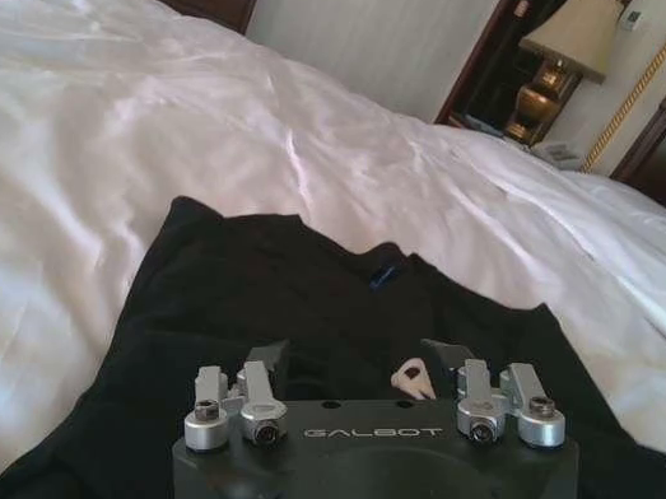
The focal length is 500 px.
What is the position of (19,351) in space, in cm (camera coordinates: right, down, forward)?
(-15.6, 5.1, 24.9)

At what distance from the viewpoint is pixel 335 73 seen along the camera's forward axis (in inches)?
133.66

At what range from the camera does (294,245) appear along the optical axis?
447 millimetres

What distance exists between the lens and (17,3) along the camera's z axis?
2.366 ft

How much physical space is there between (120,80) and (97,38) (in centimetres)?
14.8

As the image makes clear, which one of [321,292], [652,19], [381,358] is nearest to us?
[381,358]

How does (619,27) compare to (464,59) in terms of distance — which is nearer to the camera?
(619,27)

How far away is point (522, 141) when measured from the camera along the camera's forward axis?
246.9cm

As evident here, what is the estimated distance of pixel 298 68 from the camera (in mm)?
1351

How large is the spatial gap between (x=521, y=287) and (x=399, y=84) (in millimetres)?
3126

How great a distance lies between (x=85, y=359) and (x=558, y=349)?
1.338 feet

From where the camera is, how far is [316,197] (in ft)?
1.886

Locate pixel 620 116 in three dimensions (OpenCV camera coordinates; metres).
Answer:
(1.288, -0.596, 2.229)

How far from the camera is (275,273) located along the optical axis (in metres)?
0.398

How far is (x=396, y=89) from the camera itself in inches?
139.51

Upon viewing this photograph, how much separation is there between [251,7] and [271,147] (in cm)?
234.8

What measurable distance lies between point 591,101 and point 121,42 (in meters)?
2.306

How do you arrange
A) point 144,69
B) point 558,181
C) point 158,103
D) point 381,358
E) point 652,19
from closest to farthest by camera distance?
point 381,358
point 158,103
point 144,69
point 558,181
point 652,19

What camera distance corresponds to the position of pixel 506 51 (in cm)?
337.5

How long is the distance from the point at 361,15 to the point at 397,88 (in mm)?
556

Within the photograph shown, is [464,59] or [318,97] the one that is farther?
[464,59]

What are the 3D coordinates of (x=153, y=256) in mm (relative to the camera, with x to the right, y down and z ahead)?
(-124, 5, 348)

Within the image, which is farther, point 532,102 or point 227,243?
point 532,102
